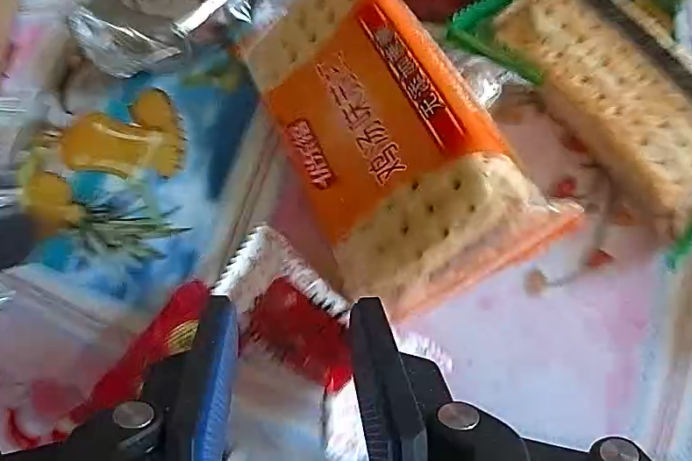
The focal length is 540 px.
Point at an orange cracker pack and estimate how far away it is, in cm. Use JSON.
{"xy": [403, 138], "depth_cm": 14.2}
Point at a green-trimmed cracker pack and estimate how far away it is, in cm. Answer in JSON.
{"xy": [621, 92], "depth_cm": 14.0}
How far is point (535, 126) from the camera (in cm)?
16.5
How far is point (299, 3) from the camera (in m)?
0.18
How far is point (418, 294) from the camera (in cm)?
14.1
